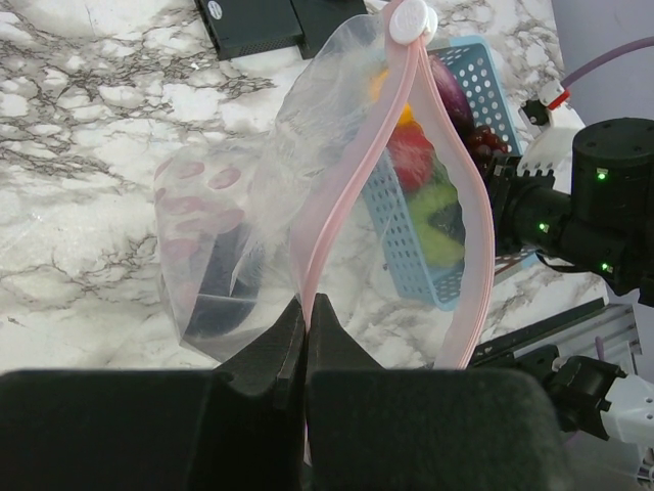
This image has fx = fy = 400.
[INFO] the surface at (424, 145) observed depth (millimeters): 459
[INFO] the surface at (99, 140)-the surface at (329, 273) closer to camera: surface at (99, 140)
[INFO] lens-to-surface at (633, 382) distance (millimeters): 454
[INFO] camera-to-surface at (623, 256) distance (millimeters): 305
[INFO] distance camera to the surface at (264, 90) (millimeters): 464
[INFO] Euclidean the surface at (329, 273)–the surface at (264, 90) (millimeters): 227
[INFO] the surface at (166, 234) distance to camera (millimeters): 397
